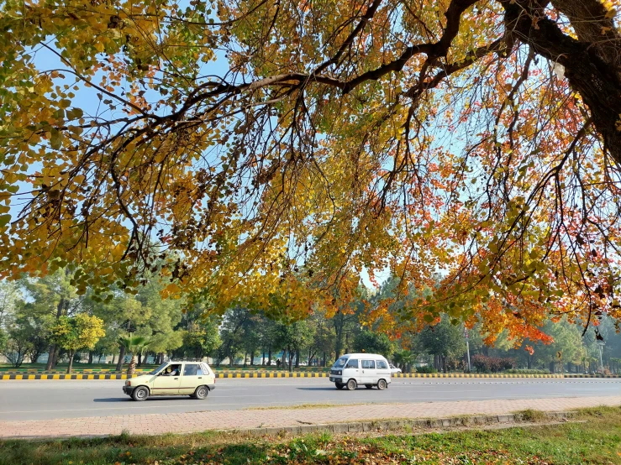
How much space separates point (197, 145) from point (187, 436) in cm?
480

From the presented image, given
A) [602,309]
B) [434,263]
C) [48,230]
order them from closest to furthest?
[48,230], [602,309], [434,263]

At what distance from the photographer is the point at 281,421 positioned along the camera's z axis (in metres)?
8.66

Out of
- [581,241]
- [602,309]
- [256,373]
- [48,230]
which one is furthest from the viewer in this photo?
[256,373]

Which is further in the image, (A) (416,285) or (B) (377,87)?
(A) (416,285)

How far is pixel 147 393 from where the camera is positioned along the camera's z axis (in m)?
12.6

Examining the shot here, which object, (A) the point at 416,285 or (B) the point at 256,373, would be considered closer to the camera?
(A) the point at 416,285

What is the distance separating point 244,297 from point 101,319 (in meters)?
25.4

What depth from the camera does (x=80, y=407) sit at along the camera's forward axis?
35.1 ft

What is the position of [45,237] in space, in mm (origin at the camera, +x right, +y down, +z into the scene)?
(-2320, 48, 3799)

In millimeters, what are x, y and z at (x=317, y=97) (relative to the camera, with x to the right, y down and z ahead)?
(88, -1770, 5688)

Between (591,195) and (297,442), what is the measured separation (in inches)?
212

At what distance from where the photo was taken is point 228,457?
565cm

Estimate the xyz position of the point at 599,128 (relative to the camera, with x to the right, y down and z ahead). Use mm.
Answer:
(2650, -952, 3975)

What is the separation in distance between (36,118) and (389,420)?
8.15 m

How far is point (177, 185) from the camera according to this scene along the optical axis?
479 centimetres

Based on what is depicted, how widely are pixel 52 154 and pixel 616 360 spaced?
89.3 m

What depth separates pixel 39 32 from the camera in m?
3.26

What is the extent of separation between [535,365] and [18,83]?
7697cm

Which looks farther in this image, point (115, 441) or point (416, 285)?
point (416, 285)

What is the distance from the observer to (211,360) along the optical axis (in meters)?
61.9

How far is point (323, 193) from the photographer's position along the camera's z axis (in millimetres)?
6906

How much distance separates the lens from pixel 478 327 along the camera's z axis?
41.5 metres
